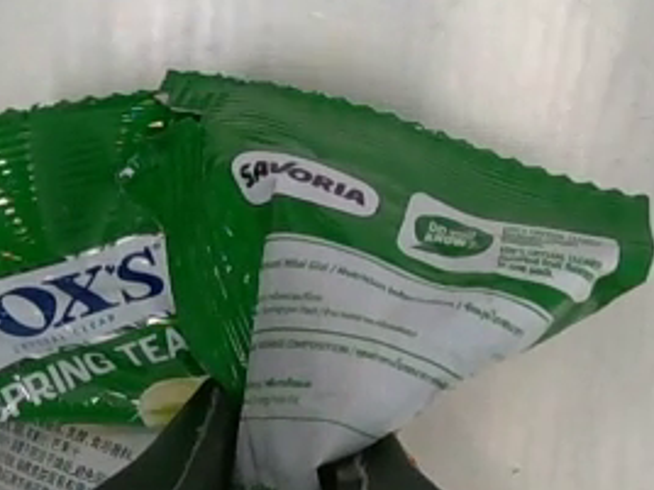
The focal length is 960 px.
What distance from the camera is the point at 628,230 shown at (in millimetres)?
135

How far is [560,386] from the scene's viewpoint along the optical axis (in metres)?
0.18

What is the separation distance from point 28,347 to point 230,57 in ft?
0.22

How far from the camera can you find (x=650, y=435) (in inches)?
7.24

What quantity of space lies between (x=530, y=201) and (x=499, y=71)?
44mm

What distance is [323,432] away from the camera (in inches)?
4.38

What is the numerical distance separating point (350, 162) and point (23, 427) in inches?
2.65

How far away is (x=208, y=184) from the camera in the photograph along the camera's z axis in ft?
0.44

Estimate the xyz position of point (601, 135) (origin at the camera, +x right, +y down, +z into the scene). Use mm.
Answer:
(50, -20, 174)

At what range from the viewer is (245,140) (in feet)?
0.44

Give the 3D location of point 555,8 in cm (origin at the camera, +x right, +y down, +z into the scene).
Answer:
(4.0, -4.1, 17.0)

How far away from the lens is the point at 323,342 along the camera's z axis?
0.381 feet

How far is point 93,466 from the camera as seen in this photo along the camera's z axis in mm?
144

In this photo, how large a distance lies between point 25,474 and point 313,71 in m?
0.09

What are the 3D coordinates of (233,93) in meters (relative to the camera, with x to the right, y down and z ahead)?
(-0.014, -0.023, 0.147)

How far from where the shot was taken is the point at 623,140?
174mm

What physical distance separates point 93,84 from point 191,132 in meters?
0.05
